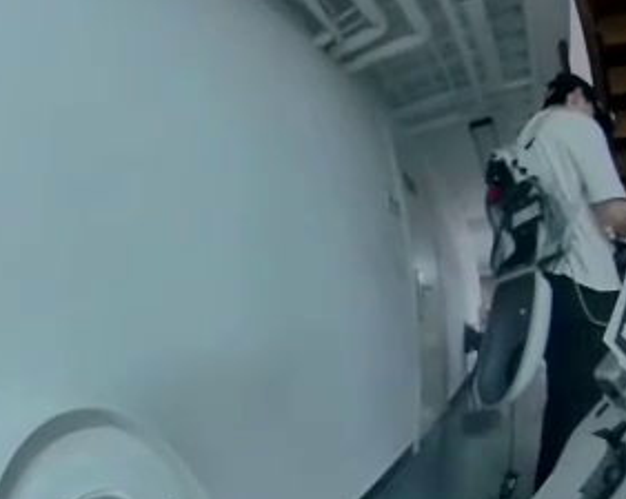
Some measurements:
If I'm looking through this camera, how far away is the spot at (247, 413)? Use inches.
28.0
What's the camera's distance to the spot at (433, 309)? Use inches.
93.0
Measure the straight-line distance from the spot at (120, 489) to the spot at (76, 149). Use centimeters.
58.6
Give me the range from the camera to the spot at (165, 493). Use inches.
14.9
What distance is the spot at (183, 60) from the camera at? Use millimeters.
838
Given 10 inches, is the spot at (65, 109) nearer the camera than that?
No.
